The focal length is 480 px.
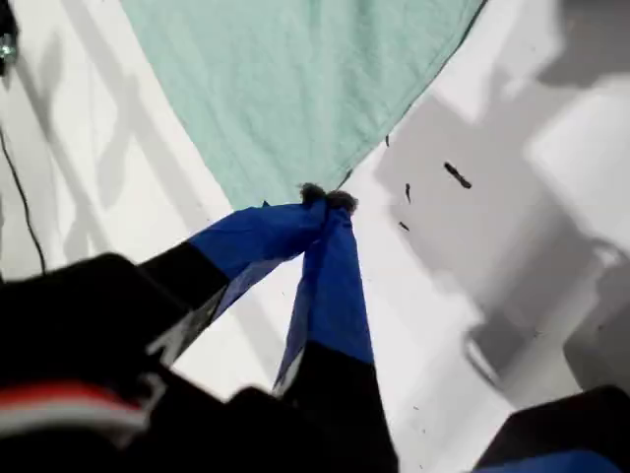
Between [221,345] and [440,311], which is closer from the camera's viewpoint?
[440,311]

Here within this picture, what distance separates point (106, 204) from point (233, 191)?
0.163 metres

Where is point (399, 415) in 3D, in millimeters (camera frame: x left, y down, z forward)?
(-46, 95, 259)

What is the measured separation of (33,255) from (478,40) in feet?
1.681

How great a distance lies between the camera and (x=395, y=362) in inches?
9.97

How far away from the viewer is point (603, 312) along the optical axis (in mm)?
185

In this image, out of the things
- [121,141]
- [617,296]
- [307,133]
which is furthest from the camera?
[121,141]

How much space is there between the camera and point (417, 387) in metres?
0.248

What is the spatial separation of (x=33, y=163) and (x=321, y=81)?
0.368 metres

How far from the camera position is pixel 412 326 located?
0.792 ft

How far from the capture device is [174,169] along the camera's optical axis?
341 millimetres

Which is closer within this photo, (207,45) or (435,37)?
(435,37)

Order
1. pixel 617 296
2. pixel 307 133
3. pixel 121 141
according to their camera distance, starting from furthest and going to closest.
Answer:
pixel 121 141 > pixel 307 133 > pixel 617 296

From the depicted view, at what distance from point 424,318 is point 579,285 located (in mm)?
71

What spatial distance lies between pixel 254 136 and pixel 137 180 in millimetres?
136

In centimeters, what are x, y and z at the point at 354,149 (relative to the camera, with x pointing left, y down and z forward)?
(-2.1, -4.4, 24.0)

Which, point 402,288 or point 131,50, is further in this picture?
point 131,50

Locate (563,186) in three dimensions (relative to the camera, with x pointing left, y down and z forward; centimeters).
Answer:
(-9.5, -1.9, 18.4)

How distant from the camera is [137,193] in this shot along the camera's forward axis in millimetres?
377

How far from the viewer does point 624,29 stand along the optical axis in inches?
6.37

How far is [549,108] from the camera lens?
7.15 inches

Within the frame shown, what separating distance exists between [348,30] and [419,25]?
0.037 m

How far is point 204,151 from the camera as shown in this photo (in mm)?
315
